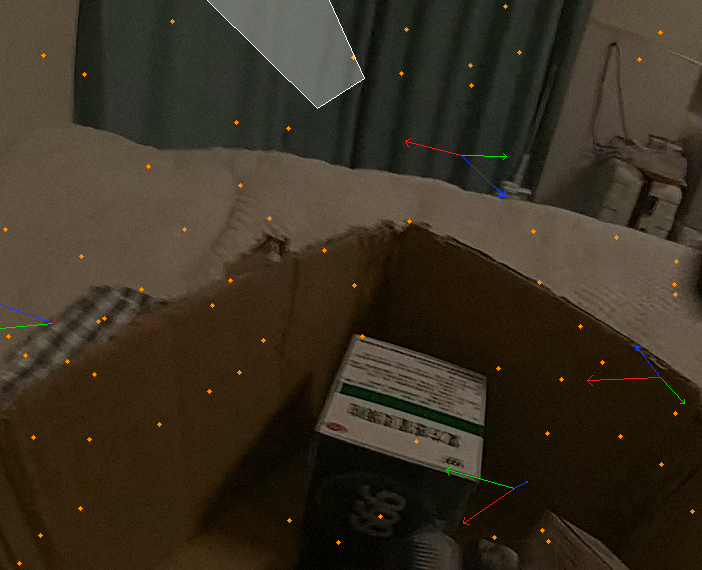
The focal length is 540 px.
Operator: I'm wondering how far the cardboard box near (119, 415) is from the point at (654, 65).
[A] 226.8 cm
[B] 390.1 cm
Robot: [A] 226.8 cm
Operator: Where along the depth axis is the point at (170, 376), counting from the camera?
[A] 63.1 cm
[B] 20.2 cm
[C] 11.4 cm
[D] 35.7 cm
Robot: [B] 20.2 cm
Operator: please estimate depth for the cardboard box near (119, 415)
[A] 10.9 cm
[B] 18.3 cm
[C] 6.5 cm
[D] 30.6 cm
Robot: [B] 18.3 cm
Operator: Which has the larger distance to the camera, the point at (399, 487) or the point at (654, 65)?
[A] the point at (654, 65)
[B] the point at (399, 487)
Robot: [A] the point at (654, 65)
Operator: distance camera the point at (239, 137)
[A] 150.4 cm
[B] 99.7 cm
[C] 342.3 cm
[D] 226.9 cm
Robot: [A] 150.4 cm
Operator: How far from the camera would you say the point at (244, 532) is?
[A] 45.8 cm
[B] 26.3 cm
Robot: [B] 26.3 cm
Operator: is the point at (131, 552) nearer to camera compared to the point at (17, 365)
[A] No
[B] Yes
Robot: [B] Yes
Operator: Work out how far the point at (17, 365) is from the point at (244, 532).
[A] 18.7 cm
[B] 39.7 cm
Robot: [A] 18.7 cm
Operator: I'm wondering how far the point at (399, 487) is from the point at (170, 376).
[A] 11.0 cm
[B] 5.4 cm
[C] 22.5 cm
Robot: [A] 11.0 cm
